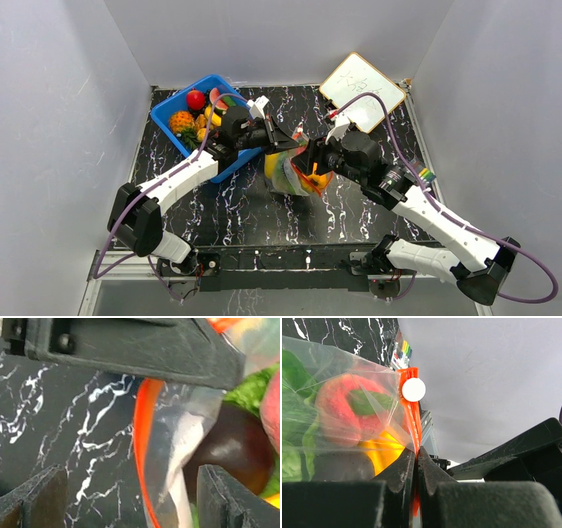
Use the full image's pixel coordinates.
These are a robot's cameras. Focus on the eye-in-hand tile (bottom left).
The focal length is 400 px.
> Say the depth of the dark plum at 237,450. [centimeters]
That's 21.5 centimeters.
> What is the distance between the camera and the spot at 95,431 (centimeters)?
The depth is 49.3 centimeters.
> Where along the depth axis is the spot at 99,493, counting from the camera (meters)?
0.465 meters, roughly.
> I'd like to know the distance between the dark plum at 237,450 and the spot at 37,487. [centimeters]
About 12.8 centimeters.
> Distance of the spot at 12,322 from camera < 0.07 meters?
No
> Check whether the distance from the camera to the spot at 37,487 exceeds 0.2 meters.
No
